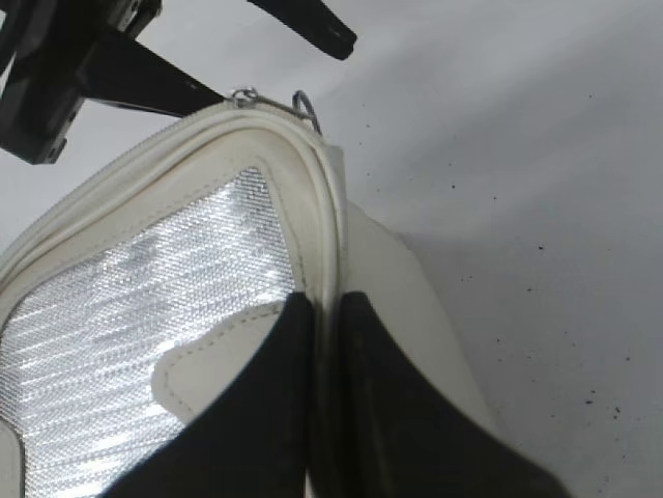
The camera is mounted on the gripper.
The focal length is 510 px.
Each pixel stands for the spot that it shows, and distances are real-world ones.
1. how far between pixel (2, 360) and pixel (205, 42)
215 mm.
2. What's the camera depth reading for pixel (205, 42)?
315 mm.
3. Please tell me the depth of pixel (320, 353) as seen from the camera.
107 mm.
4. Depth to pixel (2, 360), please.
174 mm.
